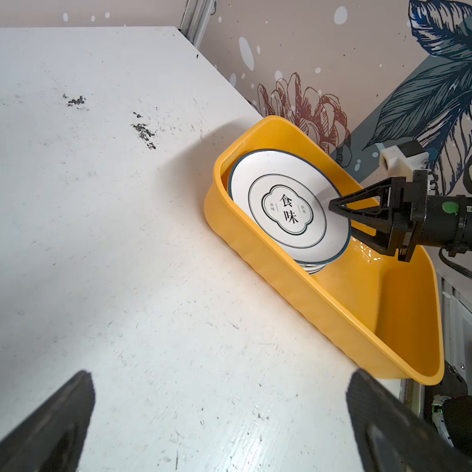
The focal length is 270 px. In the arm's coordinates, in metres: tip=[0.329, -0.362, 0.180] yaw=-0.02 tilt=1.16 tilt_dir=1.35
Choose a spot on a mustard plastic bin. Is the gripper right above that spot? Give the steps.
Mustard plastic bin: at (369, 300)
Going straight down, the gripper lands at: (129, 419)
Offset right in the picture ~ 0.344 m
Offset up in the picture ~ 0.154 m
Picture right, in the arm's axes = (cos(yaw), sin(yaw)) = (cos(-0.02), sin(-0.02)) = (1.000, -0.020)
Picture up, in the arm's axes = (-sin(yaw), cos(yaw)) = (0.020, 1.000)
Move = offset right * picture right + offset up * picture up = 0.344 * (1.000, -0.020) + 0.154 * (0.020, 1.000) = (0.347, 0.147) m
Goal = tip + move = (0.329, -0.362) + (0.347, 0.147) = (0.676, -0.215) m
Length of the move = sqrt(0.347**2 + 0.147**2) = 0.377 m
Lined up (within 0.02 m)? 0.377 >= 0.02, so no
